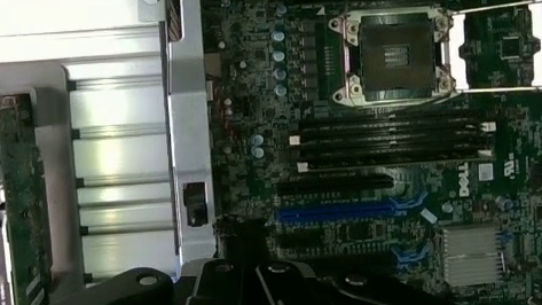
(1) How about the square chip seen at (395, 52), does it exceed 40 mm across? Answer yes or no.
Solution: Yes.
